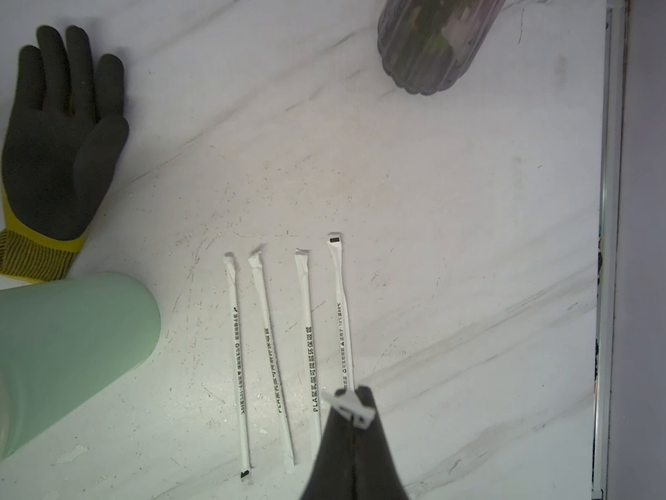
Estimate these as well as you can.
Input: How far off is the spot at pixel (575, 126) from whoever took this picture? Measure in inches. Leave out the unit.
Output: 12.3
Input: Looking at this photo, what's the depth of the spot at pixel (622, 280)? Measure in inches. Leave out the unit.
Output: 13.0
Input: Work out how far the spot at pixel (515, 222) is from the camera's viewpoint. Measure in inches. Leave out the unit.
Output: 12.5
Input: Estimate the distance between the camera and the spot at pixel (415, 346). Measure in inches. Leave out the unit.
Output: 12.8
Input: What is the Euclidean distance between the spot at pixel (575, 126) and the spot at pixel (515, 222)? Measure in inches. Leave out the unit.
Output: 5.1
